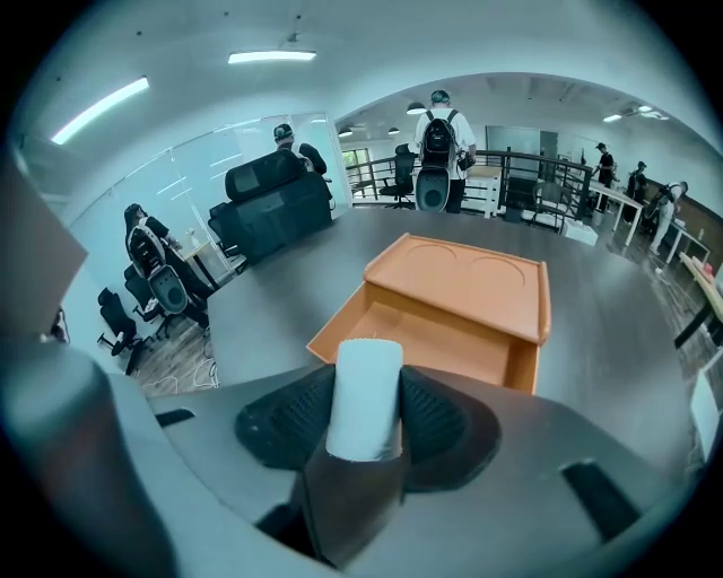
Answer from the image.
How far is the table at column 452, row 280 from where the picture was taken? If something is missing from the image, reply None. 235 millimeters.
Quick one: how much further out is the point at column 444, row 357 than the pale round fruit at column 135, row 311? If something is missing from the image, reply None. None
Locate a white cylinder with one point. If something is missing from the image, reply None. column 364, row 397
